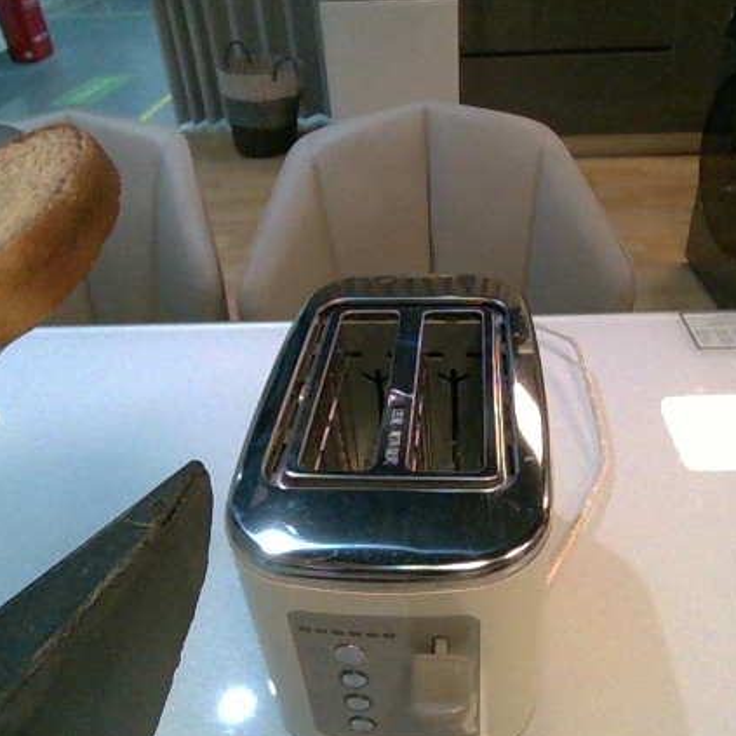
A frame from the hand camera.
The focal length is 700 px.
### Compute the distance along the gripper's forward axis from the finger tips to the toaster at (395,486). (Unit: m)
Approximately 0.160 m.

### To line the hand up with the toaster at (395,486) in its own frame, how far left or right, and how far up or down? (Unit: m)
0.028 m to the left, then 0.145 m down.

